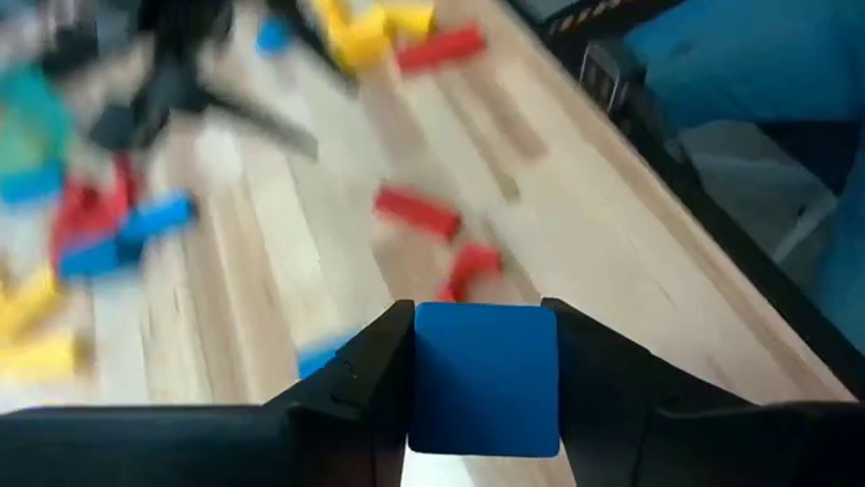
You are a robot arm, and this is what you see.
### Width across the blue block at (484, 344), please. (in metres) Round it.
0.03 metres

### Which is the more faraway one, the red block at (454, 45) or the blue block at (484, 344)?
The red block

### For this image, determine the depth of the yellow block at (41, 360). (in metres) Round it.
0.37 metres

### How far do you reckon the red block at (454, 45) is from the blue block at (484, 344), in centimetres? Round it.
41 centimetres

